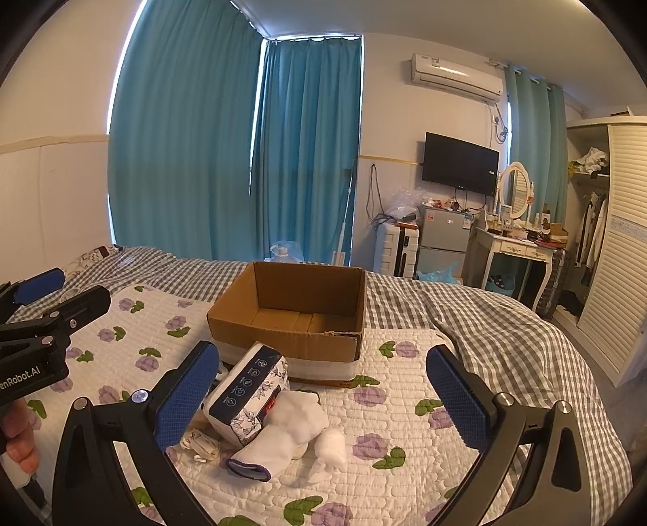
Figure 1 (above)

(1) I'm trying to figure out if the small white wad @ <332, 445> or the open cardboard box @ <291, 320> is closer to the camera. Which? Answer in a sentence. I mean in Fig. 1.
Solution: Of the small white wad @ <332, 445> and the open cardboard box @ <291, 320>, the lower depth value goes to the small white wad.
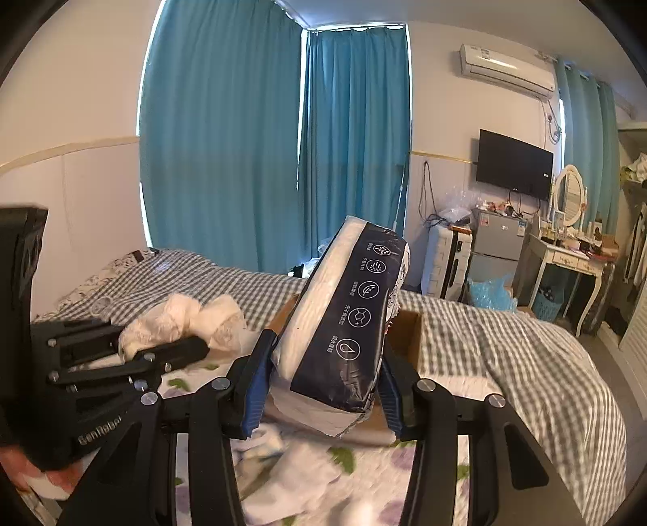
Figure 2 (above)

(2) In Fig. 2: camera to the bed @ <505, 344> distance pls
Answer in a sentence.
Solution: Looking through the camera, the bed @ <505, 344> is about 16.6 inches away.
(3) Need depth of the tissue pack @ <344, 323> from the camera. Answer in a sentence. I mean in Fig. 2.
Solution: Relative to the camera, the tissue pack @ <344, 323> sits at a depth of 4.0 inches.
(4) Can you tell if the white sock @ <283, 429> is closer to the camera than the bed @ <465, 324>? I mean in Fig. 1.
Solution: Yes.
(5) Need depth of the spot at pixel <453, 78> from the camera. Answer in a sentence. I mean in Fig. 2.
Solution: The spot at pixel <453, 78> is at a depth of 54.0 inches.
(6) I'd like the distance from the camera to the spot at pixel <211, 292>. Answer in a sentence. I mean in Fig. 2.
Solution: The spot at pixel <211, 292> is at a depth of 24.6 inches.
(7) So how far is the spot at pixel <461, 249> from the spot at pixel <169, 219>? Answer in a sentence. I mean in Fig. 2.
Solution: The vector from the spot at pixel <461, 249> to the spot at pixel <169, 219> has a length of 68.4 inches.
